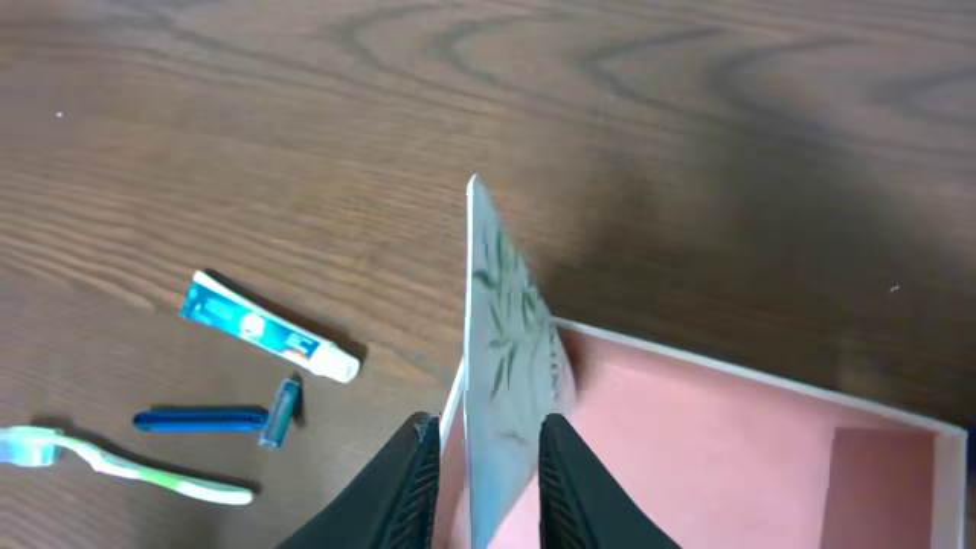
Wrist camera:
How big is the gap between the gripper tips and the green toothbrush at <32, 444> (cm)?
Around 39.1 cm.
